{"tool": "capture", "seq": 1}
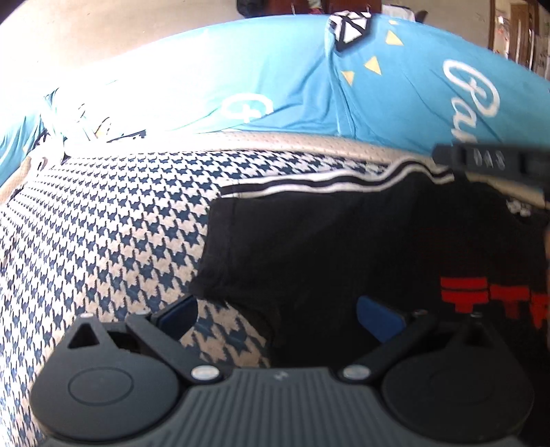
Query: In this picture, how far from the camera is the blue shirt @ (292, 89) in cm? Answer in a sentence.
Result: The blue shirt @ (292, 89) has a depth from the camera of 27.6 cm.
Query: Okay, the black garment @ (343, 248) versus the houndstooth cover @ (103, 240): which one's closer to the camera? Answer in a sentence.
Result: Between the black garment @ (343, 248) and the houndstooth cover @ (103, 240), the one that comes first in depth is the black garment.
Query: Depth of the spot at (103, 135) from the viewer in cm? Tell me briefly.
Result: The spot at (103, 135) is at a depth of 40.4 cm.
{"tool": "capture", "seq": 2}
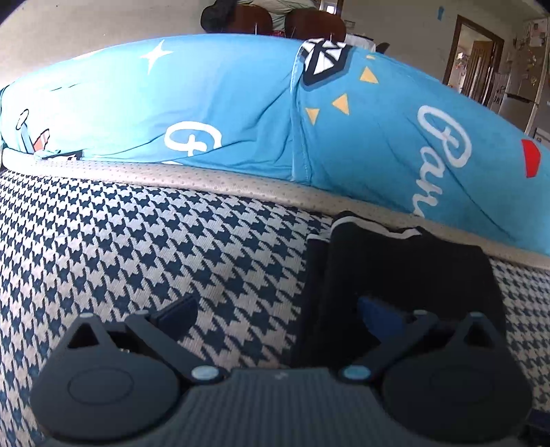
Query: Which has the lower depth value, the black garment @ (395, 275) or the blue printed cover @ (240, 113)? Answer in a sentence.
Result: Of the two, the black garment @ (395, 275) and the blue printed cover @ (240, 113), the one nearest the camera is the black garment.
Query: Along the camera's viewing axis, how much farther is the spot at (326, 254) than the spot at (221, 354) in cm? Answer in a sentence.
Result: Taking the spot at (221, 354) as the reference, the spot at (326, 254) is farther away by 4.1 cm.
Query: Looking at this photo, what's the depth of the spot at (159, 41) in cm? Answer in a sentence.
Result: From the viewpoint of this photo, the spot at (159, 41) is 22.7 cm away.
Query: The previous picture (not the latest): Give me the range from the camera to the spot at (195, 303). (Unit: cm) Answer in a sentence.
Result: The spot at (195, 303) lies at roughly 12.8 cm from the camera.
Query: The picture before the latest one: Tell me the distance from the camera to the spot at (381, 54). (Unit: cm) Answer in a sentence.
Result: The z-distance from the camera to the spot at (381, 54) is 22.3 cm.
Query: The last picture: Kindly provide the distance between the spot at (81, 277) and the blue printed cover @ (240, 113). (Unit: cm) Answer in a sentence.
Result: In the real scene, the spot at (81, 277) and the blue printed cover @ (240, 113) are separated by 22.3 cm, point to point.
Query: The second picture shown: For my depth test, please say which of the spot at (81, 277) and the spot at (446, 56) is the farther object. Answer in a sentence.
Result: In terms of distance to the camera, between the spot at (81, 277) and the spot at (446, 56) the larger belongs to the spot at (446, 56).
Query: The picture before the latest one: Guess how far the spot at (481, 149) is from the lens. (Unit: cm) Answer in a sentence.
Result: The camera is separated from the spot at (481, 149) by 11.0 cm.
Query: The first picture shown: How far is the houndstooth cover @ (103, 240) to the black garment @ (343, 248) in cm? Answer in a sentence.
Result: The real-world distance between the houndstooth cover @ (103, 240) and the black garment @ (343, 248) is approximately 23.8 cm.
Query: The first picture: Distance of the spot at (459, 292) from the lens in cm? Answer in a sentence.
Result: As far as I can tell, the spot at (459, 292) is 14.6 cm from the camera.
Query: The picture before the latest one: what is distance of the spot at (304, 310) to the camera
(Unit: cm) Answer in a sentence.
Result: From the lens, the spot at (304, 310) is about 15.6 cm away.
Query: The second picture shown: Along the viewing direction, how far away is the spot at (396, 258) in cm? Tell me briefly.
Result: The scene depth at the spot at (396, 258) is 18.4 cm.
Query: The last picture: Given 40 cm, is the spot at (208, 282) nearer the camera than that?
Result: Yep.
